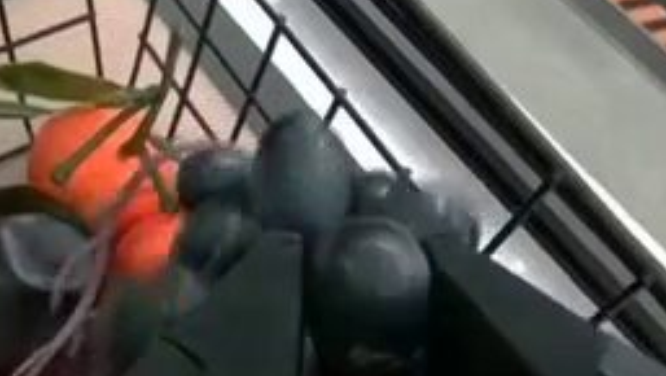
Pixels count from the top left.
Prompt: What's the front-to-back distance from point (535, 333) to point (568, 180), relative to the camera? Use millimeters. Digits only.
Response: 85

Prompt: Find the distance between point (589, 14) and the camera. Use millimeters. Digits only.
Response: 1552

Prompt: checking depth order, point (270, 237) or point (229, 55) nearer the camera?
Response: point (270, 237)

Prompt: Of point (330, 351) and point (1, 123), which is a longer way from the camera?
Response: point (1, 123)

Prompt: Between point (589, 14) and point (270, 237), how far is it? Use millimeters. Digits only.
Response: 1560

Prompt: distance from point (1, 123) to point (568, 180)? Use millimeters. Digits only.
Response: 199

